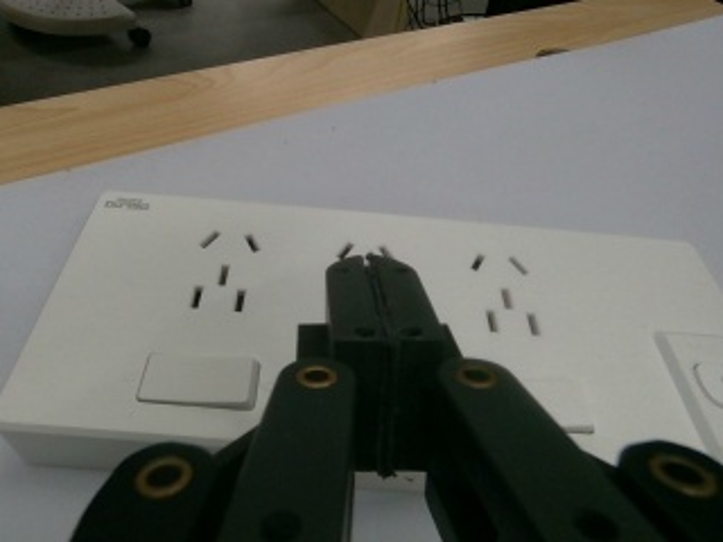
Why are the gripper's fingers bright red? They aren't red; they're black.
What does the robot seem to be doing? Reaching toward a power strip
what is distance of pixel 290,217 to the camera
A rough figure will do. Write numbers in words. Seventeen centimetres.
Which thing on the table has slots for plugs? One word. Socket
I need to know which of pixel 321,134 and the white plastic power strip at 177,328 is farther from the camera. Pixel 321,134.
